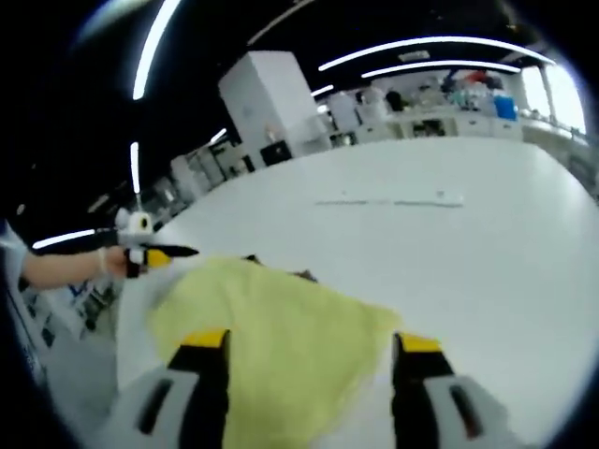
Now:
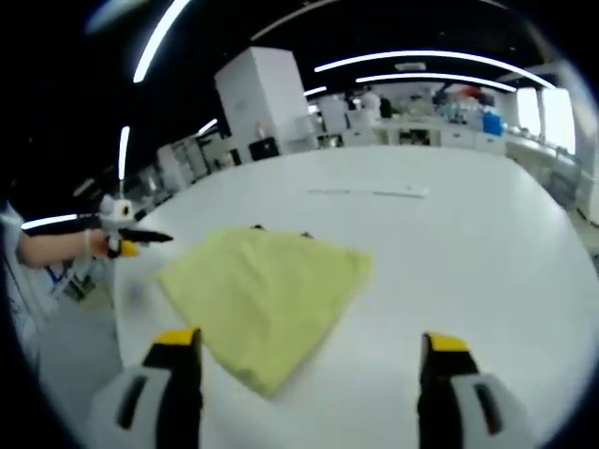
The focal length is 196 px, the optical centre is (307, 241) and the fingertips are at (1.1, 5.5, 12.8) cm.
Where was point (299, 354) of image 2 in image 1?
out of view
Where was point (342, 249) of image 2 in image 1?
[353, 301]
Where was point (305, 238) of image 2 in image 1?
[306, 280]
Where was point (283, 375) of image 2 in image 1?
out of view
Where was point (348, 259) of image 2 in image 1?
[363, 316]
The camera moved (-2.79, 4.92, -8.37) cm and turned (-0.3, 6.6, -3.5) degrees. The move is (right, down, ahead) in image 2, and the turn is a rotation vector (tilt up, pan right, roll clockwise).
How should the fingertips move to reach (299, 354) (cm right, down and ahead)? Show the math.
Same point in image 1: out of view, so can't triangulate
Depth by eye ~ 15.2 cm
Right of the camera ~ -0.7 cm
Down from the camera ~ 10.0 cm
Offset = (right, down, depth) - fingertips = (-0.7, 10.0, 15.2) - (1.1, 5.5, 12.8) = (-1.8, 4.5, 2.4) cm
Between the fingers? no
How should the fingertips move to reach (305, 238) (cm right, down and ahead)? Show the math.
Same point in image 1: (306, 280)
Lens distortion: small
Corrected for the turn = (306, 280) rotated by (0.3, -6.6, 3.5) degrees = (281, 278)
Shift in y = 278 - 238 = 40 px
Pixels from centre = 278 - 241 = 37 px
Depth = (focal length * move down - pixels from centre * move ahead) / shift = (196 * 4.92 - 37 * (-8.37)) / 40 = (964.32 - (-309.69)) / 40 = 1274.01 / 40 = 31.9 cm
Right of the camera = (x - centre x) * depth / focal length = (305 - 307) * 31.9 / 196 = -0.3 cm
Down from the camera = (y - centre y) * depth / focal length = (238 - 241) * 31.9 / 196 = -0.5 cm
Offset = (right, down, depth) - fingertips = (-0.3, -0.5, 31.9) - (1.1, 5.5, 12.8) = (-1.4, -6.0, 19.1) cm
Between the fingers? no
